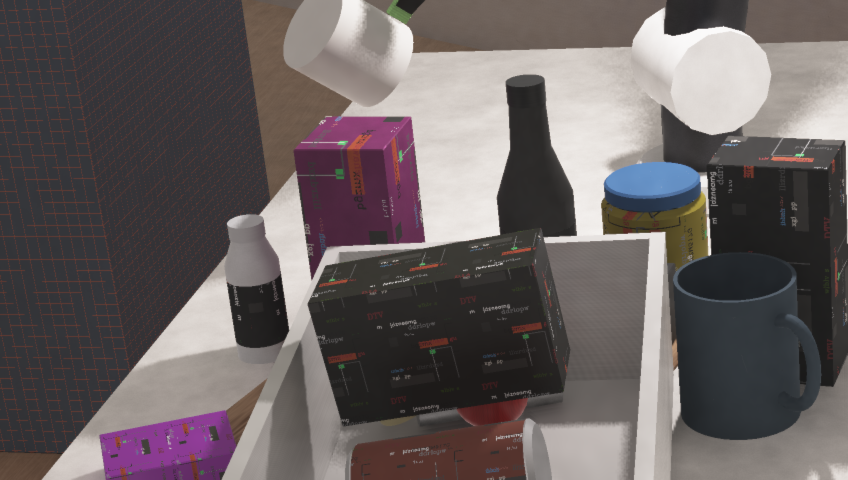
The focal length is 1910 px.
Prompt: From where this photo was taken, how far away is the bottle seen at (x=255, y=291)?
Response: 5.1 feet

Prompt: What distance is the box seen at (x=441, y=328) from the camera at?
Response: 4.2 feet

Prompt: Pick the nearer of the spot at (x=788, y=169) and the spot at (x=193, y=288).
Response: the spot at (x=788, y=169)

Prompt: What's the length of the vector from the mug seen at (x=741, y=346) to the bottle seen at (x=255, y=291)?
Response: 1.4 feet

Prompt: Check whether the distance from the camera to the mug seen at (x=741, y=346) is below 2.8 feet. Yes or no?
Response: no

